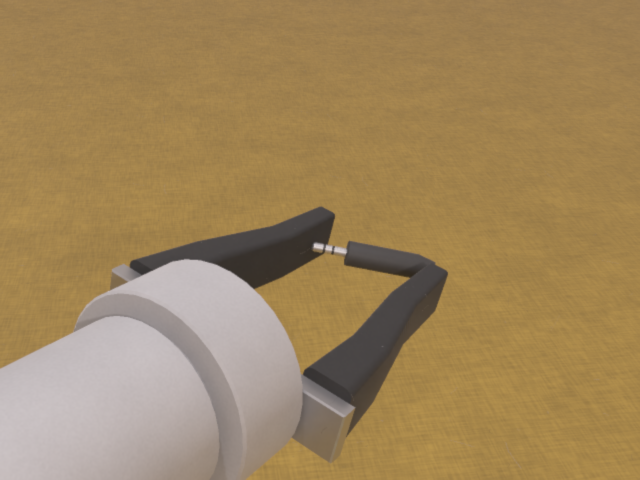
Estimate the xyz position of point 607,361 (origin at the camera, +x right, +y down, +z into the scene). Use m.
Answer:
(0.222, 0.094, 0.626)

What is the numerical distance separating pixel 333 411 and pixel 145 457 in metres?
0.06

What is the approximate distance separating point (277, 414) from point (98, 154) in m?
0.80

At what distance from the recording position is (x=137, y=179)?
2.945ft

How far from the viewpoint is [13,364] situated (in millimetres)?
192

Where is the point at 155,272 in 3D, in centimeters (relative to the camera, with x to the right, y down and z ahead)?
(-4.6, 0.9, 22.8)

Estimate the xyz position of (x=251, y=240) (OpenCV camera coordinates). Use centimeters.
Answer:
(-2.4, 0.0, 28.9)

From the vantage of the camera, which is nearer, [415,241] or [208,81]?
[415,241]

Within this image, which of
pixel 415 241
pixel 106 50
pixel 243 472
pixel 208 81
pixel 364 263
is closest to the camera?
pixel 243 472

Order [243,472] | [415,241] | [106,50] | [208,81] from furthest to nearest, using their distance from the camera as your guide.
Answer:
[106,50] > [208,81] > [415,241] > [243,472]

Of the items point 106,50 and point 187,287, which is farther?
point 106,50

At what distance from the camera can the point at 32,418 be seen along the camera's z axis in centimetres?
17.2

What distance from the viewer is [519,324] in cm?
66.8

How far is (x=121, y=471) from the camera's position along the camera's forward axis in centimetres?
17.9

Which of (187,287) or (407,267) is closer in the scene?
(187,287)

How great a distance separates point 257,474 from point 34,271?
0.32 m

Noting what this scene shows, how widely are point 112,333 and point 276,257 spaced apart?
10.4 centimetres

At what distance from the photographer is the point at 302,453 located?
1.724 feet

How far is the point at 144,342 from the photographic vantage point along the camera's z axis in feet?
0.66

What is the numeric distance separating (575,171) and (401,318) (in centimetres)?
75.5

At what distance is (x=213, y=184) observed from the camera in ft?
2.93

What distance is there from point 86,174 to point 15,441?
2.536ft

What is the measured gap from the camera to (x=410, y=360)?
619 mm
